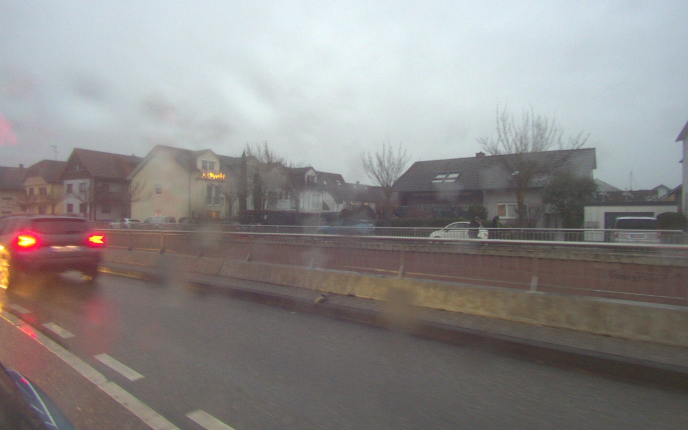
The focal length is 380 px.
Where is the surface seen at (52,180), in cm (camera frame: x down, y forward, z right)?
(-510, 5546, -4369)

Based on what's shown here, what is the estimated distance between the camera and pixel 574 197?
26075 millimetres

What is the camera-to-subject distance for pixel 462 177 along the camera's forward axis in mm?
36326

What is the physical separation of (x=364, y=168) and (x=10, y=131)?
49596 millimetres

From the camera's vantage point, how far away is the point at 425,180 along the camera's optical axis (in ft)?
126

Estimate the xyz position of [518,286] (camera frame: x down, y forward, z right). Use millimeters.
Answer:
(2338, 12739, 5874)

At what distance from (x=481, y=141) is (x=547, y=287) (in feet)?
18.7

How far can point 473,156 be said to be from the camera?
39.9m

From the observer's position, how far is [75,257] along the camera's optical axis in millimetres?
7665

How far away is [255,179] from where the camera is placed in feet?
123

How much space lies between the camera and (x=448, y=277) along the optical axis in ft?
46.8

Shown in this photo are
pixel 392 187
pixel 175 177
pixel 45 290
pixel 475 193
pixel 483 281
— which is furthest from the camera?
pixel 175 177

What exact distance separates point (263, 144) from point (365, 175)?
75.0 ft

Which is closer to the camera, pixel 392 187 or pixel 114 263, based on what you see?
pixel 114 263

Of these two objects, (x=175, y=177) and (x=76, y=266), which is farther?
(x=175, y=177)

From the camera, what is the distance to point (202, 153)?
41506 mm

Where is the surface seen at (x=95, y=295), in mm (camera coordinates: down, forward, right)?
(1586, 7578, -5078)

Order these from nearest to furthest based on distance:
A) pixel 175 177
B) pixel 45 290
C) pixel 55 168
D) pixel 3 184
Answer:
pixel 45 290, pixel 175 177, pixel 55 168, pixel 3 184

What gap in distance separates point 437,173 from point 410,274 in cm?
2547

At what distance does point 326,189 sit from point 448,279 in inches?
2145

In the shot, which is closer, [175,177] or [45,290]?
[45,290]

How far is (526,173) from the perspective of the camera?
13782mm

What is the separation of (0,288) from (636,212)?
29458 millimetres
